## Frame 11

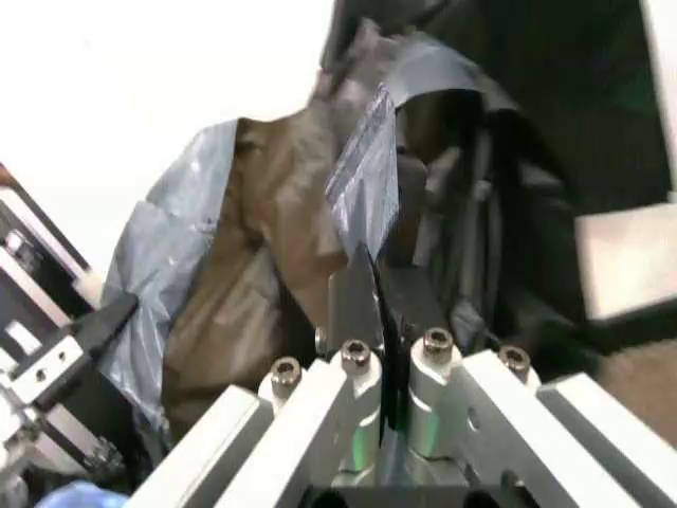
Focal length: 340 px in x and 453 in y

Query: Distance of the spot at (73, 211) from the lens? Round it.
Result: about 63 centimetres
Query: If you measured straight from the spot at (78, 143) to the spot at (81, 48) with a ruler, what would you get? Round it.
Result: about 13 centimetres
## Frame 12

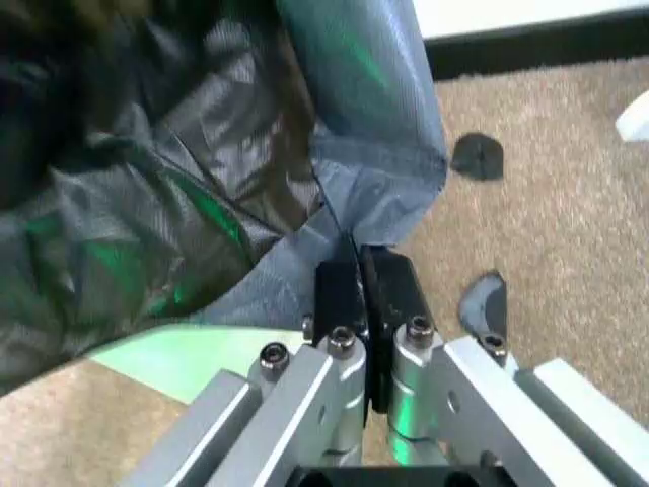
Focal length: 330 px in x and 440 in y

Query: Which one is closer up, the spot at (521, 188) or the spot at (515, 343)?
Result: the spot at (515, 343)
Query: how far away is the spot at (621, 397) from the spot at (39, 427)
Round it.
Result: about 59 centimetres
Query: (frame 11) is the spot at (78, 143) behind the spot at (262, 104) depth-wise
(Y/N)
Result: Y
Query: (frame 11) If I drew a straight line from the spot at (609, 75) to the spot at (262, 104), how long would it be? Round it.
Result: about 37 centimetres
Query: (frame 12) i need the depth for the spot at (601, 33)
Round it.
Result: about 42 centimetres
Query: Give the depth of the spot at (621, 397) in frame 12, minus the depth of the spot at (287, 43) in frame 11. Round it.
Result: -11 centimetres
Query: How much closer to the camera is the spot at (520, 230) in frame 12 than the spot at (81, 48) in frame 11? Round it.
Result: 10 centimetres
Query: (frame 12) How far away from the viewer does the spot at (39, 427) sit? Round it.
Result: about 36 centimetres
